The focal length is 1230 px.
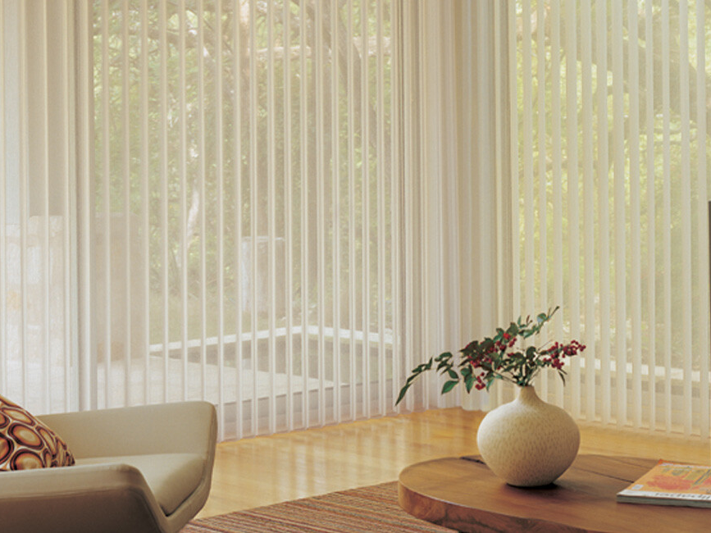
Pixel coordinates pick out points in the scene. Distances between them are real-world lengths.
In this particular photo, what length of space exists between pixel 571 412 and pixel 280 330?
128 cm

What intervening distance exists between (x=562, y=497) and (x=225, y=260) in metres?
2.50

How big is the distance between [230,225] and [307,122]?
21.6 inches

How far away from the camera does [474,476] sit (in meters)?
2.66

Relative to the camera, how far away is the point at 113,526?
7.73 feet

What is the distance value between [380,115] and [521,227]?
30.7 inches

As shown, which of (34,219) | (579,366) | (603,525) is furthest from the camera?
(579,366)

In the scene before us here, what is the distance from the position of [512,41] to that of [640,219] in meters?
1.00

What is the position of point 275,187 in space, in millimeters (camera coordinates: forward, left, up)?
(4863, 310, 310)

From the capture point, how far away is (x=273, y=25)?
15.7ft

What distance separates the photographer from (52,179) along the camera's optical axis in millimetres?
4252

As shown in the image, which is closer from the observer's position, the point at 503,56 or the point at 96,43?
the point at 96,43

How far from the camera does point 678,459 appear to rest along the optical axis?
172 inches

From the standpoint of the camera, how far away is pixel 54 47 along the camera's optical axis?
4240 mm

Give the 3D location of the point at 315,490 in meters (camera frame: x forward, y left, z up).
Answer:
(4.02, 0.13, -0.73)

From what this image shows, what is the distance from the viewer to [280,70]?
4.83 metres

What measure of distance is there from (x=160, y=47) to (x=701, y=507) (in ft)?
9.39

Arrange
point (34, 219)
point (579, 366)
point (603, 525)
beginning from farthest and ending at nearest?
1. point (579, 366)
2. point (34, 219)
3. point (603, 525)

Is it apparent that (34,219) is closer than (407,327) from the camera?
Yes

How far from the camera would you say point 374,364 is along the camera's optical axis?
5.26 meters

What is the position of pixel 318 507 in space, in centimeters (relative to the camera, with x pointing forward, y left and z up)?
(376, 11, -73)

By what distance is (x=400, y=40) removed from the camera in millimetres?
5246

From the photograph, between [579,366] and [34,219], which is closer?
[34,219]
